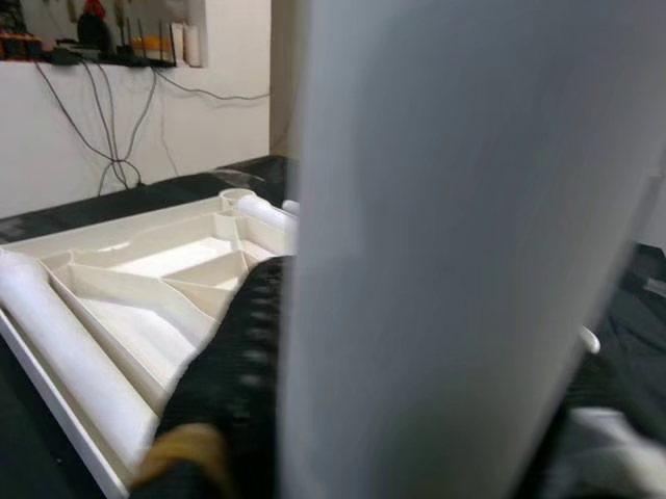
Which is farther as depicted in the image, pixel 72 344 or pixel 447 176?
pixel 72 344

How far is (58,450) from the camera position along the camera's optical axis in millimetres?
268

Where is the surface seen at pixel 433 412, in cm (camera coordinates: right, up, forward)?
(1.5, -2.5, 6.2)

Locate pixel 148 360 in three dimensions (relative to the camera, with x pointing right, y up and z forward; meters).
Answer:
(-0.145, -0.092, 0.329)

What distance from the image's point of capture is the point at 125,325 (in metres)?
0.367

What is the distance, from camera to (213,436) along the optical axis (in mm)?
62

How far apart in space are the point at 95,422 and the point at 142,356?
0.251 feet

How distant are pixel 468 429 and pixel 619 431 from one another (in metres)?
0.024

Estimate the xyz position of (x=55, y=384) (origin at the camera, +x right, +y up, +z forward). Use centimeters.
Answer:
(-19.0, -9.7, 28.8)

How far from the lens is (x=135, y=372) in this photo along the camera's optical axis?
31.0cm

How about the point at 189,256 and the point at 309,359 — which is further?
the point at 189,256

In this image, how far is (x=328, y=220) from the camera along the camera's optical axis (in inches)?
2.21

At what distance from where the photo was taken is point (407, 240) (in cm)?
5.2

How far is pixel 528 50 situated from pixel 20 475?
1.087 ft

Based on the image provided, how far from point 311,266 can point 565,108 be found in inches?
1.44

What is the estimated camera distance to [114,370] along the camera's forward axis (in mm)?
302

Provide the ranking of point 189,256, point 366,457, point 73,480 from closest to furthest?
point 366,457 → point 73,480 → point 189,256

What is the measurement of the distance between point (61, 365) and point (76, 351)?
0.014 metres

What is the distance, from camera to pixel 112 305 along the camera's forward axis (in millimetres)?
394

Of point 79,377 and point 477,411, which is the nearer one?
point 477,411

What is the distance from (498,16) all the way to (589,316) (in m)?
0.047

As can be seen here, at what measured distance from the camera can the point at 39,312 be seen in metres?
0.341

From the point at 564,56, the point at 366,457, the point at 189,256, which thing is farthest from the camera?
the point at 189,256
